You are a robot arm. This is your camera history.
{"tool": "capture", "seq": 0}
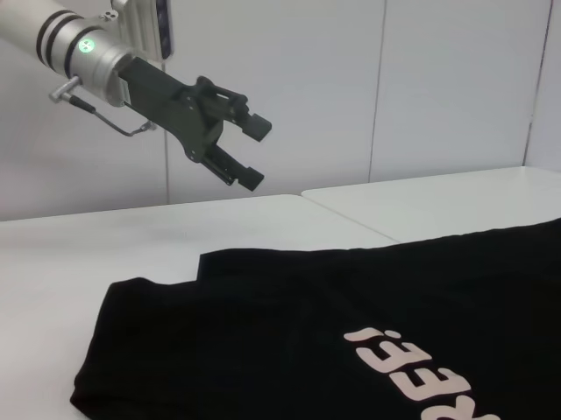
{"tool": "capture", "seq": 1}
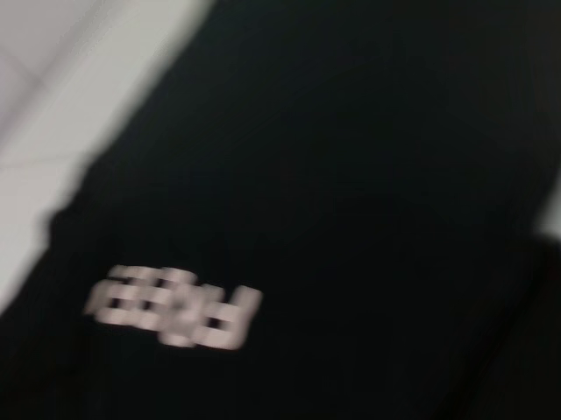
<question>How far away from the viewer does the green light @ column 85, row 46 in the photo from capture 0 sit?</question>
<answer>About 52.6 cm.</answer>
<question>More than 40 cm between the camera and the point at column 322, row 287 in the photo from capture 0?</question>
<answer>Yes</answer>
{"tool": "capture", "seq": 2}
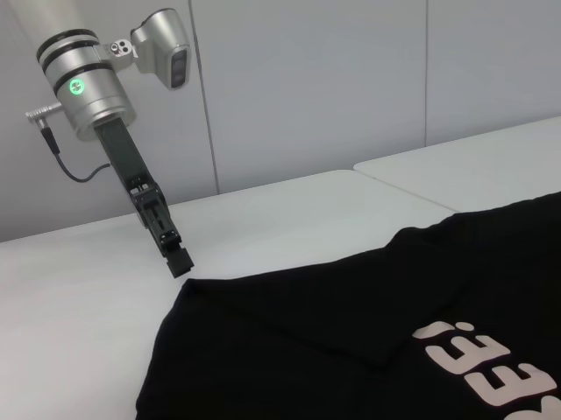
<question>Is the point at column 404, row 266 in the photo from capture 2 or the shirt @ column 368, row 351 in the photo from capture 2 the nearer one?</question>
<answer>The shirt @ column 368, row 351 in the photo from capture 2, I think.</answer>
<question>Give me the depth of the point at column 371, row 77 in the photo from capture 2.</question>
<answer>The depth is 90.4 cm.</answer>
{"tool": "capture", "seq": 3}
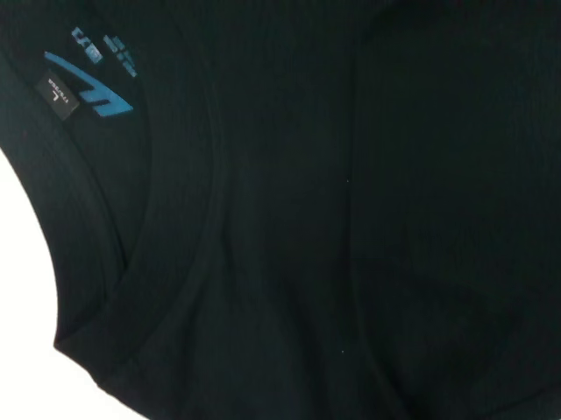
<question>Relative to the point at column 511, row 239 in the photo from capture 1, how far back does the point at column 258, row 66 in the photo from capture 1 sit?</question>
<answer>It's 25.4 cm deeper.</answer>
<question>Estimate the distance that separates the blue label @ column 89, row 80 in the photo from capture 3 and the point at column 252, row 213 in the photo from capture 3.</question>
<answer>approx 8.3 cm</answer>
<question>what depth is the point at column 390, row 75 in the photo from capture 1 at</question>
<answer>Looks like 43.1 cm.</answer>
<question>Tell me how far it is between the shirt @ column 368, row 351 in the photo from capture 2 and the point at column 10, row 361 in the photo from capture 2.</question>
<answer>Roughly 28.7 cm in a straight line.</answer>
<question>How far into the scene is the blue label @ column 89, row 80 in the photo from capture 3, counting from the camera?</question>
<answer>Approximately 21.1 cm.</answer>
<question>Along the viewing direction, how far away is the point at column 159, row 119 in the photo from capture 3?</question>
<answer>Looks like 21.1 cm.</answer>
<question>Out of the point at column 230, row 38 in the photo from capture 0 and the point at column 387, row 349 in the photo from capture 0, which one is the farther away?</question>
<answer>The point at column 230, row 38 in the photo from capture 0, it's more distant.</answer>
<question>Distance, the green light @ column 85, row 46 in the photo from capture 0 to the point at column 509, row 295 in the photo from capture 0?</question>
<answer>Estimated: 49.0 cm.</answer>
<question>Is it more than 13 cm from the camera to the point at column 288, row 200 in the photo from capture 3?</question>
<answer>Yes</answer>
